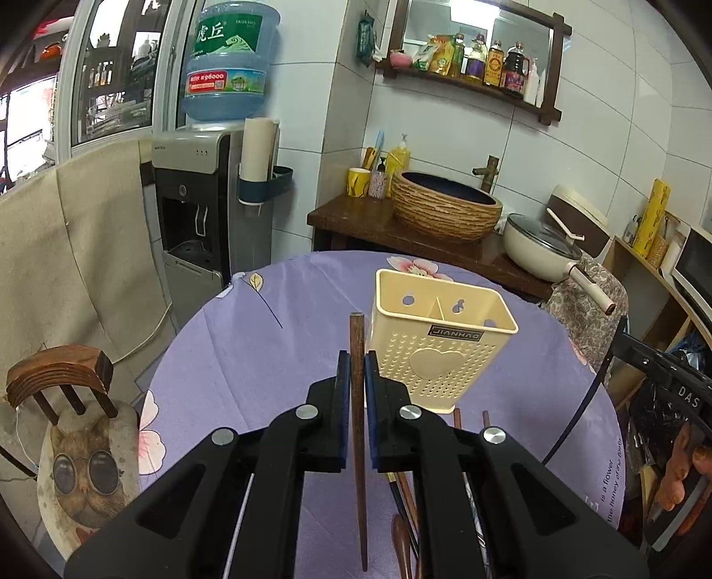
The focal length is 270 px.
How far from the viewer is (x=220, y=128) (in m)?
0.59

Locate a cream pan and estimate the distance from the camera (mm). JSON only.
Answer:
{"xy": [548, 249], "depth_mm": 623}

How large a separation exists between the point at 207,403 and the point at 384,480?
221mm

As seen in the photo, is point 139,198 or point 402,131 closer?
point 139,198

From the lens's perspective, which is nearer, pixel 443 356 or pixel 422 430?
pixel 422 430

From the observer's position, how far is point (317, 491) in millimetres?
217

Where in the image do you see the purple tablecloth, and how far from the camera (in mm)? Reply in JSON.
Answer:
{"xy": [249, 356], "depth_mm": 342}

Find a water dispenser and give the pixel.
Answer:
(214,209)

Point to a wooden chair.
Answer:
(58,379)

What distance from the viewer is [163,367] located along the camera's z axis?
11.47 inches

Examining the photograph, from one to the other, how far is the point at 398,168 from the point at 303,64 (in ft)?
1.83

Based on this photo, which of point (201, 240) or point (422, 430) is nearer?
point (422, 430)

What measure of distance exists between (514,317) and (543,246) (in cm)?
28.7

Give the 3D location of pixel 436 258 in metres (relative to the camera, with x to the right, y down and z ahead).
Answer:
(0.229, -0.085, 0.754)

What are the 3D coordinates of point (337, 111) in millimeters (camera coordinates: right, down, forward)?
(-59, -569, 747)

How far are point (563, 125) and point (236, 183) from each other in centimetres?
126.4

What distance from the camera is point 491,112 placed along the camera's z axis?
83.9cm

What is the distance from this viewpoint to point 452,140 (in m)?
0.96

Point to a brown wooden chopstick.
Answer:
(357, 428)

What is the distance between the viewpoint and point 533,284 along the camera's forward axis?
2.261 feet

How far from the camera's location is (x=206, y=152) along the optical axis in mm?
552

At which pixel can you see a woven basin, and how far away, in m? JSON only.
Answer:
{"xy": [445, 209], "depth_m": 0.710}

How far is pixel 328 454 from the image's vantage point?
0.207 ft
